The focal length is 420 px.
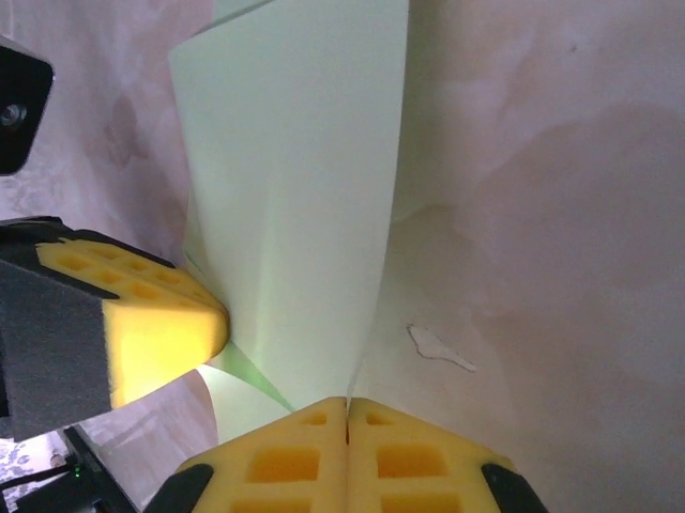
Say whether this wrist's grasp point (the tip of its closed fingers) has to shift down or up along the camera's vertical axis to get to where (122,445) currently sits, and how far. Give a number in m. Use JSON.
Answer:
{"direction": "down", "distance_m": 0.109}

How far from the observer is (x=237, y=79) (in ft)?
0.37

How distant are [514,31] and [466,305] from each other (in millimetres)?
48

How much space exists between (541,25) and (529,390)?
6.1 cm

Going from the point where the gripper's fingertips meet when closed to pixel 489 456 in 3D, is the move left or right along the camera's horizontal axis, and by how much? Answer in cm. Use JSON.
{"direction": "right", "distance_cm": 2.2}

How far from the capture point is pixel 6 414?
0.13 metres

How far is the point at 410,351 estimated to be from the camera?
9.5 centimetres

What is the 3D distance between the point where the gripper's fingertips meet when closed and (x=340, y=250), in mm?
38

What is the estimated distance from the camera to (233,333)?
14.7 cm

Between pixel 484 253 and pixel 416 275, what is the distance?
1.6cm

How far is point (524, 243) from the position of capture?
2.81 inches

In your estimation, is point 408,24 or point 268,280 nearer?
point 408,24

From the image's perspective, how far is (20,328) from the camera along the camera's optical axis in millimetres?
120

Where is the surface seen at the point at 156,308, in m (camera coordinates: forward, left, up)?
(0.129, 0.057, -0.015)

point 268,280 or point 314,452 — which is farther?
point 268,280

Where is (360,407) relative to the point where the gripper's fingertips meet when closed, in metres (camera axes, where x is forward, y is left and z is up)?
(-0.010, -0.003, 0.006)

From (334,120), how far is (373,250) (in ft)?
0.10

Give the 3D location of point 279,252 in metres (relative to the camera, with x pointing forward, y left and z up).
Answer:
(0.116, 0.017, 0.002)

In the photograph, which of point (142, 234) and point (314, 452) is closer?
point (314, 452)

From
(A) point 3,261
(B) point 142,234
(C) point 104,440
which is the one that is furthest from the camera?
(C) point 104,440

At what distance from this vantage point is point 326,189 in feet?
0.32

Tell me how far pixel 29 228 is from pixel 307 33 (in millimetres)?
121

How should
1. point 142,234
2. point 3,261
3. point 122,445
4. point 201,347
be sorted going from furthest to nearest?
point 122,445 > point 142,234 > point 201,347 > point 3,261

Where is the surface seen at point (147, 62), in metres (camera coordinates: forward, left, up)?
(0.149, 0.070, 0.071)

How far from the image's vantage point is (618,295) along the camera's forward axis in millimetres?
63

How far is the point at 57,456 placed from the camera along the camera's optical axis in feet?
1.44

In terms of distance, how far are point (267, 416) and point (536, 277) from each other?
10.5 centimetres
